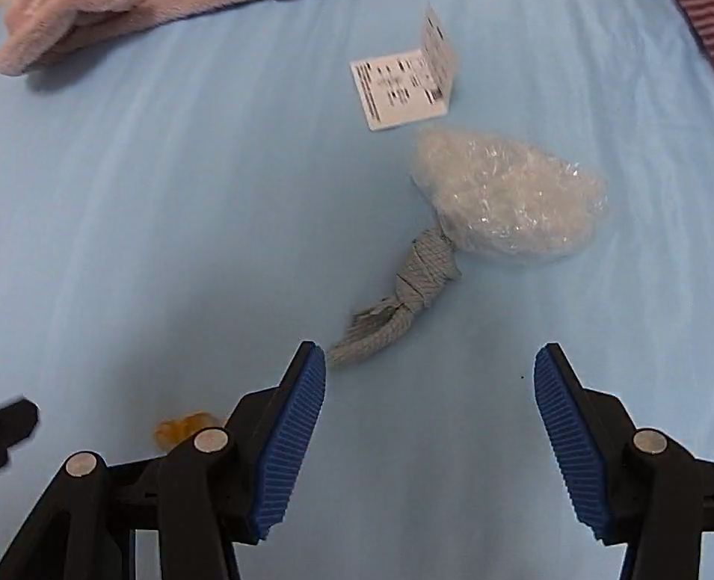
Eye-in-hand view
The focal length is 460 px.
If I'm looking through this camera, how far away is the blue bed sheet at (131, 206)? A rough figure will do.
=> 37 centimeters
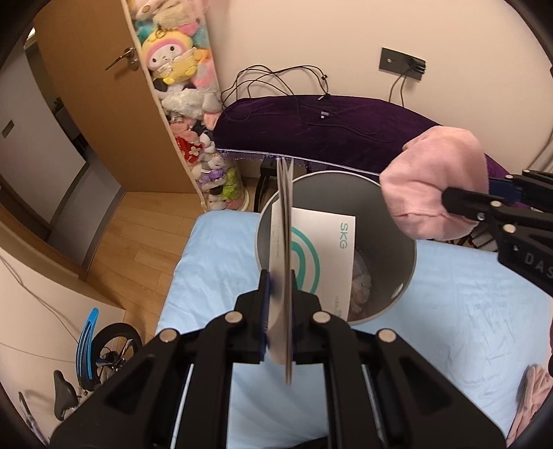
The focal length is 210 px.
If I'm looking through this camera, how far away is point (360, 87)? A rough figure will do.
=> 59 centimeters
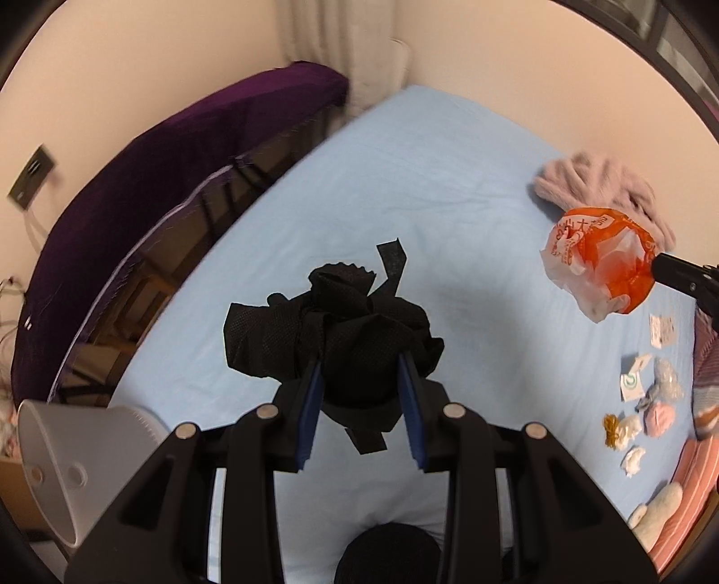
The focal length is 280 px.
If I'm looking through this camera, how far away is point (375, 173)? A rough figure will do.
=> 56 centimeters
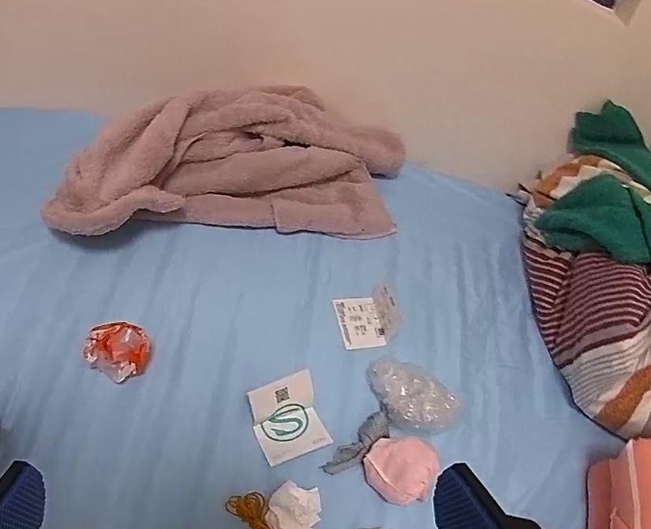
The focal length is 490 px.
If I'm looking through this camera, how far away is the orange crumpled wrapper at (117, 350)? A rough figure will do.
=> 59 centimeters
